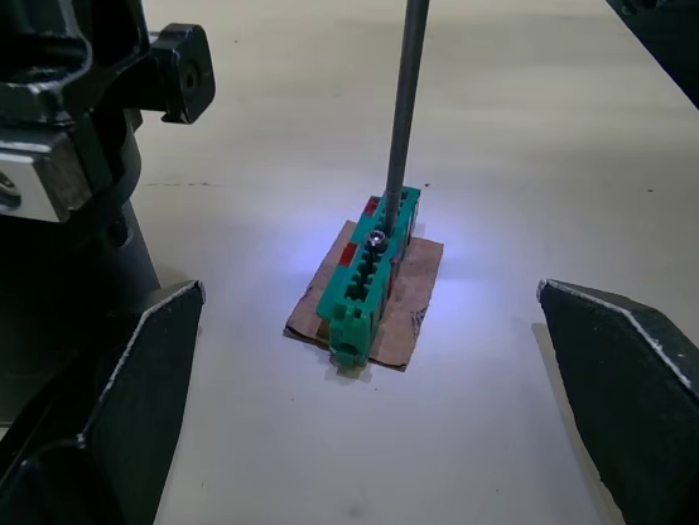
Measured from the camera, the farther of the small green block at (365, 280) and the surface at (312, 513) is the small green block at (365, 280).
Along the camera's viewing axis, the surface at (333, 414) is 9.8 cm out.
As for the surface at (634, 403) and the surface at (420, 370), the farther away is the surface at (420, 370).
